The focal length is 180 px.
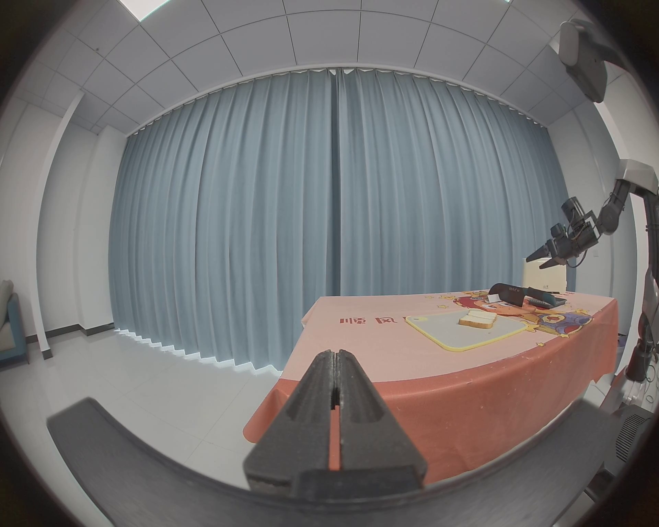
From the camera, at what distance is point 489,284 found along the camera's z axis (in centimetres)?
118.5

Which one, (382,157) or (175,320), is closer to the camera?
(382,157)

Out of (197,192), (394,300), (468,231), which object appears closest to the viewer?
(394,300)

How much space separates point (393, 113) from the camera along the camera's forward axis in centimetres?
122.0

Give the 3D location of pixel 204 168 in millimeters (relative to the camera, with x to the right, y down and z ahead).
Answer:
(-1127, -862, 1303)

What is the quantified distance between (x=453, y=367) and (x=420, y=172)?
1414mm

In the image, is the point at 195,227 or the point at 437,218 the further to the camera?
the point at 195,227

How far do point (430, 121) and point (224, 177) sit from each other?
6.128 feet

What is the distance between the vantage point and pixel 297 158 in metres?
1.247

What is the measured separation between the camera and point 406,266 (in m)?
1.226

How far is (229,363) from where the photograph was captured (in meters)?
1.308

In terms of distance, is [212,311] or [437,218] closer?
[437,218]

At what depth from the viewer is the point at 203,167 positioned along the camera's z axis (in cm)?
130.1

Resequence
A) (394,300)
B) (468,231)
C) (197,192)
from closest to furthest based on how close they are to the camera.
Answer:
1. (394,300)
2. (468,231)
3. (197,192)

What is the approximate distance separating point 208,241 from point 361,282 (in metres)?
1.265

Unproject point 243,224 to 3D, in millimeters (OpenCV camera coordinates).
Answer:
(-666, -302, 1307)

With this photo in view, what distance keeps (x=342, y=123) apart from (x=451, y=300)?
4.810 feet

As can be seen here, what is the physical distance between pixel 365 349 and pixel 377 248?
101.7cm

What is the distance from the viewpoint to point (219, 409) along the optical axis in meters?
0.805

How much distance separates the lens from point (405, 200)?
1230 millimetres

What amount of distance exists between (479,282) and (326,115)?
74.16 inches

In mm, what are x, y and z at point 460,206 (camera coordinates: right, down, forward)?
(1052, -452, 1191)

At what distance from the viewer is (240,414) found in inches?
31.35
